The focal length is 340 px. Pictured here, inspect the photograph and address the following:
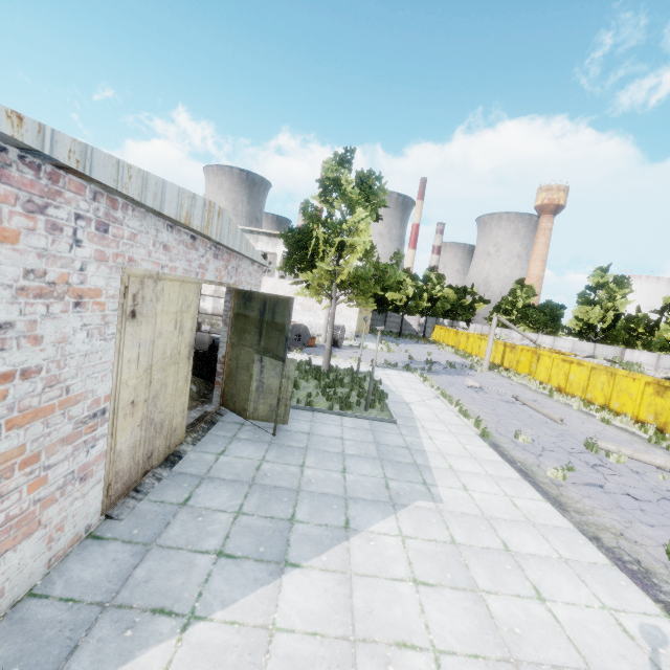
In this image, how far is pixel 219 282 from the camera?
9.02 meters

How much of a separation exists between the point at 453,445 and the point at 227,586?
8239 mm

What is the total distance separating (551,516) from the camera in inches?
296

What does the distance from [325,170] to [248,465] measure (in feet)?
49.0

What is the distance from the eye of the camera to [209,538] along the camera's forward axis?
5359 mm

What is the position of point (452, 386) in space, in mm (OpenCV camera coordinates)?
(7086, 3118, 20156)

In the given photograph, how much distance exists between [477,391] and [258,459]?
15.8m

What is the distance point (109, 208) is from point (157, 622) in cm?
520

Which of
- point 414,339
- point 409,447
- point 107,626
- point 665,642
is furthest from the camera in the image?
point 414,339

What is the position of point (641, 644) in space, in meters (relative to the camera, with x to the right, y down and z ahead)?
(4.23, 4.27, 4.62)

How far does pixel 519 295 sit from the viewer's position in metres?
48.3

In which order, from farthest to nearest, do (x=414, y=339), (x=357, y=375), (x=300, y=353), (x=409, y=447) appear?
(x=414, y=339), (x=300, y=353), (x=357, y=375), (x=409, y=447)

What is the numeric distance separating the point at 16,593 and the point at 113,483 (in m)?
1.71

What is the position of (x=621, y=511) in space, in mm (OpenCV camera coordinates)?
(7018, 4324, 8211)

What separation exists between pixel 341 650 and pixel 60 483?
4.08 m

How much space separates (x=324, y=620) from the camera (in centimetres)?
428

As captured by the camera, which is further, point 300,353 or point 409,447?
point 300,353

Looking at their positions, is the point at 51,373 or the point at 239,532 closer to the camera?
the point at 51,373

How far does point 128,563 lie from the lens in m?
4.68

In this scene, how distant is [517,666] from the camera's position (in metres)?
4.07

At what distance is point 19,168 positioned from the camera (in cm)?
321

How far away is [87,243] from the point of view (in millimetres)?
4203

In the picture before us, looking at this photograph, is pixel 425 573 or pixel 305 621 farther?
pixel 425 573
